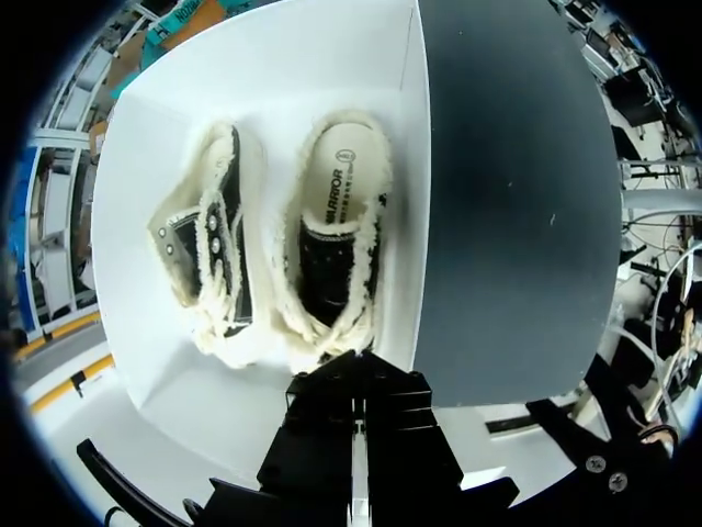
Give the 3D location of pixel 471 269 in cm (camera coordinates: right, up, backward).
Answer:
(12.1, 0.1, -22.7)

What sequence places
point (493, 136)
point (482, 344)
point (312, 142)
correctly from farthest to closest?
point (482, 344) → point (493, 136) → point (312, 142)

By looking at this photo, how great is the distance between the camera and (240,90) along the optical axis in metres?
0.180

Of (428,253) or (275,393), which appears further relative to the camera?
(275,393)

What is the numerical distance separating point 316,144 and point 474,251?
0.189 meters

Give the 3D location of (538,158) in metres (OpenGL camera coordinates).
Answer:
(0.224, 0.139, -0.197)

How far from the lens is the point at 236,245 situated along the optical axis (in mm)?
188

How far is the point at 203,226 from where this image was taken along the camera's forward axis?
5.36 inches

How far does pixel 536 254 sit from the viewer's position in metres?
0.218

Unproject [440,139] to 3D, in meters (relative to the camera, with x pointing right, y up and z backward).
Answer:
(0.087, 0.137, -0.206)

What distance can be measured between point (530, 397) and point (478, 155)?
0.365m

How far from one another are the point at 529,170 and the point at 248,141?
32.2 centimetres

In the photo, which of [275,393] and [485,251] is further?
[275,393]

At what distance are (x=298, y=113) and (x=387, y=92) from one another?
0.099 meters

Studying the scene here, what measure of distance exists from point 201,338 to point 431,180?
0.926 feet

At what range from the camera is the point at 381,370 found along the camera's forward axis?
92mm

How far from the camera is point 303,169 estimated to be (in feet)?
0.584

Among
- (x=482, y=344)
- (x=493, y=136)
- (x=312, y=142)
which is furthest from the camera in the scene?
(x=482, y=344)

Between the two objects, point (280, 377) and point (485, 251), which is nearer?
point (485, 251)

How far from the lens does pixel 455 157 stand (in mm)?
208

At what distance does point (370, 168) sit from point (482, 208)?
0.413 ft

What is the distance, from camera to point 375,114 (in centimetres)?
20.2

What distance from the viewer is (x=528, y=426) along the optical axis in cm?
91.7
